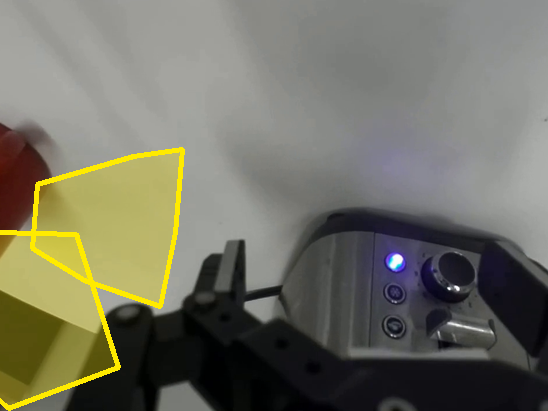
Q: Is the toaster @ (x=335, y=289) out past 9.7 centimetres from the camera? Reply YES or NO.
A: YES
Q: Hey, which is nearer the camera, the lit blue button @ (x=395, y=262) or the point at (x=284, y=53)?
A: the point at (x=284, y=53)
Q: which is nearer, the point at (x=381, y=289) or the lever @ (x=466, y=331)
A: the lever @ (x=466, y=331)
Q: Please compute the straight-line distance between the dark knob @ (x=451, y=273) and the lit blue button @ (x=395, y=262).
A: 2.9 centimetres
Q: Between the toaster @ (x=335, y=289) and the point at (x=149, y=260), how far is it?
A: 18.7 centimetres
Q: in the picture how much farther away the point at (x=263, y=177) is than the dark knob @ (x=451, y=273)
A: 4.0 centimetres
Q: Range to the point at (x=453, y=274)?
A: 21.7 centimetres
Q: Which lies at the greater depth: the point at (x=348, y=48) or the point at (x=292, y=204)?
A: the point at (x=292, y=204)
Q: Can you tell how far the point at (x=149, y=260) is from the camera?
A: 35.6 centimetres
